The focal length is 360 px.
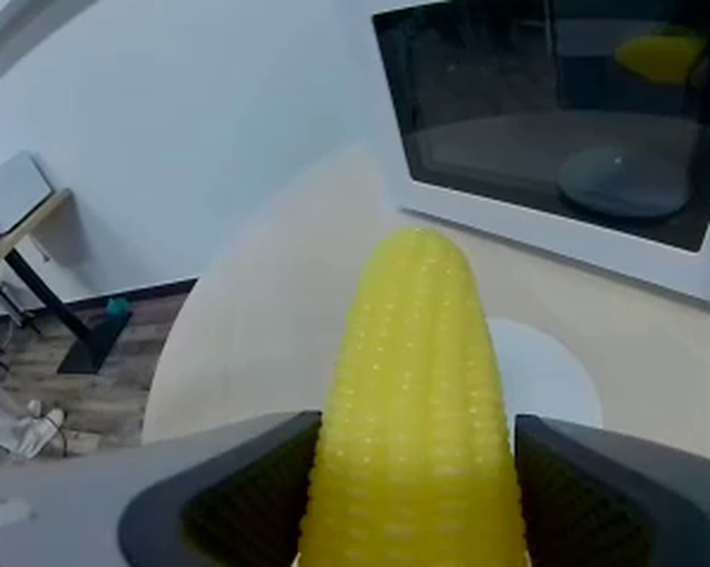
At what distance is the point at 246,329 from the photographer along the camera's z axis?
14.16 inches

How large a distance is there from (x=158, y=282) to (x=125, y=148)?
2.516ft

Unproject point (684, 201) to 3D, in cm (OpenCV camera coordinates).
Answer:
(20.7, -4.9, 16.6)

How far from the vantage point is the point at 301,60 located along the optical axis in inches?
41.32

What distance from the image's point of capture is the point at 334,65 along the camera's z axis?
1.044m

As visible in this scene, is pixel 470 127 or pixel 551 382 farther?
pixel 470 127

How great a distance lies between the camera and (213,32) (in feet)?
3.333

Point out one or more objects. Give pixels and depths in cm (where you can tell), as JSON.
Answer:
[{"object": "glass turntable dish", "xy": [625, 179]}, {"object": "corn cob", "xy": [403, 565], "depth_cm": 6.7}]

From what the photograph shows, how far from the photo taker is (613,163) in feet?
0.632

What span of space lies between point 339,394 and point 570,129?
0.742 feet

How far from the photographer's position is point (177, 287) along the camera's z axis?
188.3 cm

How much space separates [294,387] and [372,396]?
0.696 ft

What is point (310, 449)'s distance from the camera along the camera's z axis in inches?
3.64

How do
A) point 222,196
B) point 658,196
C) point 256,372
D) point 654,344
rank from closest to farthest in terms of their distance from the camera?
point 658,196
point 654,344
point 256,372
point 222,196

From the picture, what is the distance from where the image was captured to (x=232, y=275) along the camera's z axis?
439 millimetres

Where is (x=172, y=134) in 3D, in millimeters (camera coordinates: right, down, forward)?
(-726, -558, 1296)

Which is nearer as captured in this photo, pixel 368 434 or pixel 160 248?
pixel 368 434

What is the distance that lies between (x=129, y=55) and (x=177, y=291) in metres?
1.178
